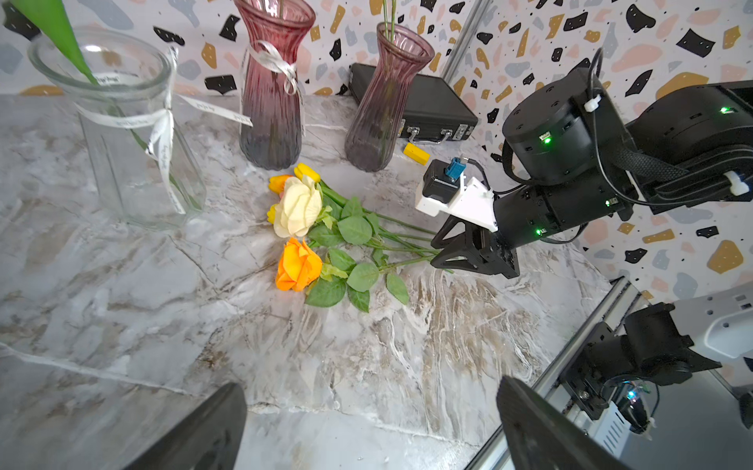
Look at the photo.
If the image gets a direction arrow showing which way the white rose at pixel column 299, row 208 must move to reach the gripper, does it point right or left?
right
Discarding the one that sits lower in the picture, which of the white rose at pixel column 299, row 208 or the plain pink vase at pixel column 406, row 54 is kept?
the plain pink vase
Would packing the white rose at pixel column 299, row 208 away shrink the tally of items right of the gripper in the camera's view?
no
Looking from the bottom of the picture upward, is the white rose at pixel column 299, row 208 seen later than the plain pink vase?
no
